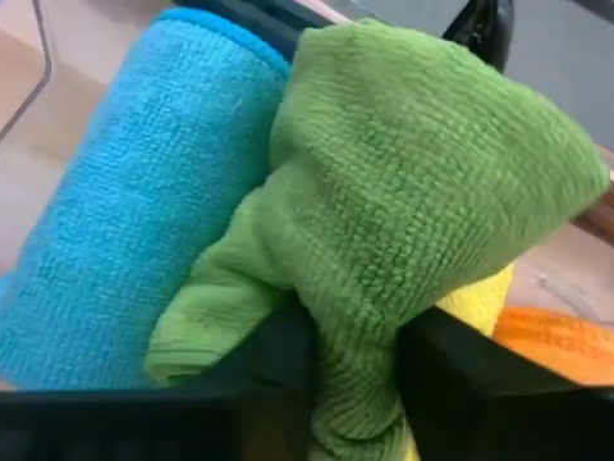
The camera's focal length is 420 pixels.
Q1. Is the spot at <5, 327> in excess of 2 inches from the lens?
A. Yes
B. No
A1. A

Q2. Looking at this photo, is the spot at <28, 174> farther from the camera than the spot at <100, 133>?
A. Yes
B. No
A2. A

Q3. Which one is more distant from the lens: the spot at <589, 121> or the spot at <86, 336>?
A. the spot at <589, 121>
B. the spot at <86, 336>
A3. A

